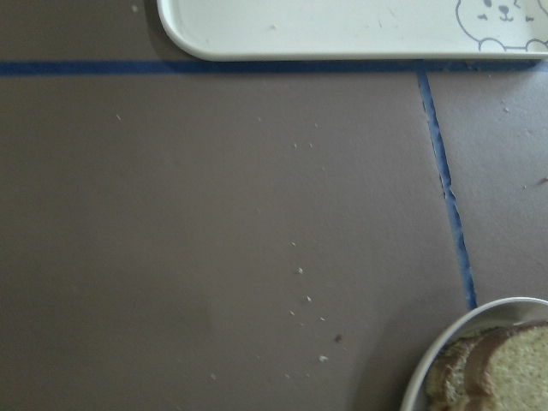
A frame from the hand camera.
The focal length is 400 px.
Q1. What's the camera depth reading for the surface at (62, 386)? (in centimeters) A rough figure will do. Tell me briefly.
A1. 21cm, roughly.

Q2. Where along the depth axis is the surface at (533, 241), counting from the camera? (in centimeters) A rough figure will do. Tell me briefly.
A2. Close to 32cm.

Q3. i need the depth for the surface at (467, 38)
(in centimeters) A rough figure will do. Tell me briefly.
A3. It's 33cm away.

